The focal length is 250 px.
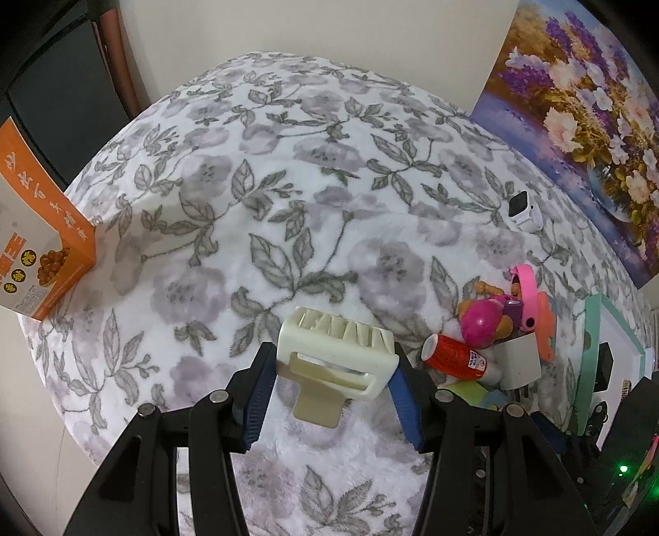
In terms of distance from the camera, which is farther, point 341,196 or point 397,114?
point 397,114

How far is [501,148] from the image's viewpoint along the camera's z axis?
11.46 inches

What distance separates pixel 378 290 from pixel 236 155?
0.675 ft

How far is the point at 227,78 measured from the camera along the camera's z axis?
315 millimetres

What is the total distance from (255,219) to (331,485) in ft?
0.728

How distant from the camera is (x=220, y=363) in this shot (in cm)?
16.6

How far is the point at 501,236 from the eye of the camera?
216 millimetres

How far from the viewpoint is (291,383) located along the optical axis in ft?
0.544

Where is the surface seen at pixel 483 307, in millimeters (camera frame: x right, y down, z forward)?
(115, 18, 163)

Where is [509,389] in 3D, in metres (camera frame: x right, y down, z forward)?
(0.148, 0.086, 0.155)

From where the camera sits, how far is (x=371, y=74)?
0.338 metres

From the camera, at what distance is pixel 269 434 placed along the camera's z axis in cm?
15.1

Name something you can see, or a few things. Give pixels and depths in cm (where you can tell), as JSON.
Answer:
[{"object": "flower painting", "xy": [585, 107]}, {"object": "white smartwatch", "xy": [523, 210], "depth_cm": 21.4}, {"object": "orange box", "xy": [41, 231]}, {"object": "floral blanket", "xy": [247, 186], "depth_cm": 22.2}]

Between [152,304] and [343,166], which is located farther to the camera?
[343,166]

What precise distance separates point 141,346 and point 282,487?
0.156 m

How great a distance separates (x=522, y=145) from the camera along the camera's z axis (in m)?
0.287

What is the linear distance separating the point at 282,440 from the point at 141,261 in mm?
196

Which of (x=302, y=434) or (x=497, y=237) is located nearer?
(x=302, y=434)
